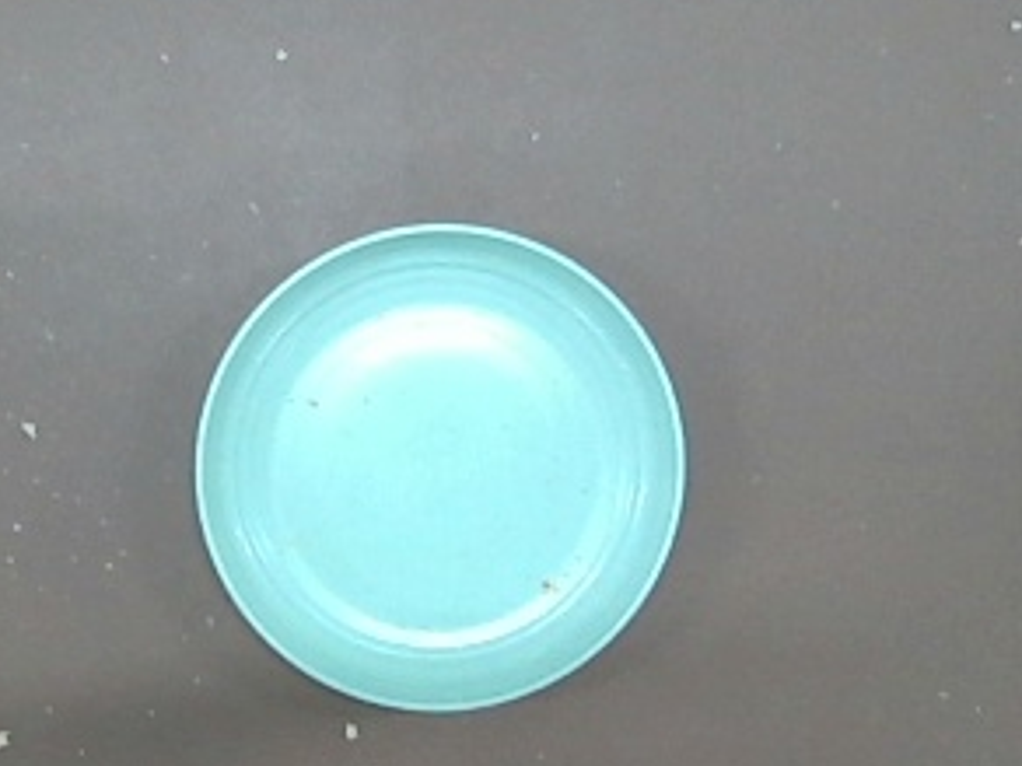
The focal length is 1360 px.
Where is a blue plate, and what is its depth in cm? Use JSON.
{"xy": [442, 452], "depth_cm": 56.8}
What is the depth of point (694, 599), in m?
0.581
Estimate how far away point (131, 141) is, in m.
0.557
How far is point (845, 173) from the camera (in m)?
0.562
